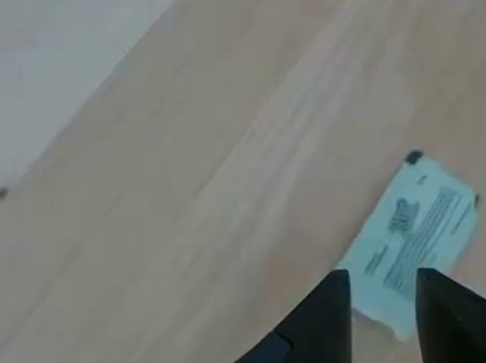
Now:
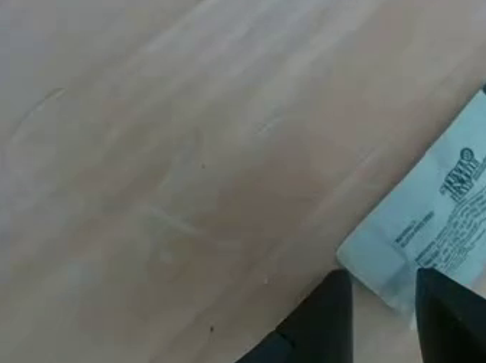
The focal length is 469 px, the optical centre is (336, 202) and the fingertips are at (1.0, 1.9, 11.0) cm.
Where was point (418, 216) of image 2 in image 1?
[378, 249]
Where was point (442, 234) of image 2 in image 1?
[398, 260]
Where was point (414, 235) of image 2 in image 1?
[378, 264]
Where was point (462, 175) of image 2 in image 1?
[402, 217]
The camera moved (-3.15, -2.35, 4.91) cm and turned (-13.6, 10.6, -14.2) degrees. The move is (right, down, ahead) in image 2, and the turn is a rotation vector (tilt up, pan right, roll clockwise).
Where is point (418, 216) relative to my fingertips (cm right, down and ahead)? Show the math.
Match in image 1: (378, 249)
Lens distortion: small
Without the rotation = (378, 249) rotated by (13.6, -10.6, 14.2) degrees = (292, 136)
Shift in x = 292 - 418 = -126 px
Pixels from centre = 292 - 336 = -44 px
Depth = (focal length * move right - pixels from centre * move ahead) / shift = (469 * (-3.15) - (-44) * 4.91) / (-126) = (-1477.35 - (-216.04)) / (-126) = -1261.31 / (-126) = 10.0 cm
Right of the camera = (x - centre x) * depth / focal length = (418 - 336) * 10.0 / 469 = 1.7 cm
Down from the camera = (y - centre y) * depth / focal length = (216 - 202) * 10.0 / 469 = 0.3 cm
From the fingertips = (right, down, depth) - fingertips = (1.7, 0.3, 10.0) - (1.0, 1.9, 11.0) = (0.7, -1.6, -1.0) cm
Between the fingers? no
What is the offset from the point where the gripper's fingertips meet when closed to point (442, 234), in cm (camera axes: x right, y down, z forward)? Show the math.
Match in image 1: (398, 260)
Lens distortion: small
Without the rotation = (398, 260) rotated by (13.6, -10.6, 14.2) degrees = (309, 152)
Shift in x = 309 - 442 = -133 px
Pixels from centre = 309 - 336 = -27 px
Depth = (focal length * move right - pixels from centre * move ahead) / shift = (469 * (-3.15) - (-27) * 4.91) / (-133) = (-1477.35 - (-132.57)) / (-133) = -1344.78 / (-133) = 10.1 cm
Right of the camera = (x - centre x) * depth / focal length = (442 - 336) * 10.1 / 469 = 2.3 cm
Down from the camera = (y - centre y) * depth / focal length = (234 - 202) * 10.1 / 469 = 0.7 cm
From the fingertips = (right, down, depth) - fingertips = (2.3, 0.7, 10.1) - (1.0, 1.9, 11.0) = (1.3, -1.2, -0.9) cm
Between the fingers? maybe
